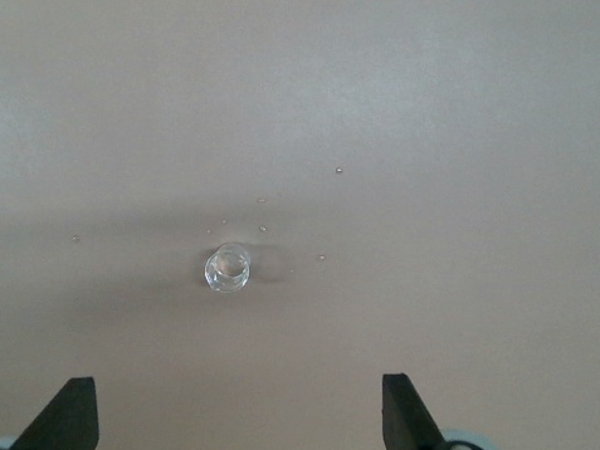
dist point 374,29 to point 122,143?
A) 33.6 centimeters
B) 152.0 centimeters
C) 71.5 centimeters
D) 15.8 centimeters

A

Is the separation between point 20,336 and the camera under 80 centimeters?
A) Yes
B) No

A

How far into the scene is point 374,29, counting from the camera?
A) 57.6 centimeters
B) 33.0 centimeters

A

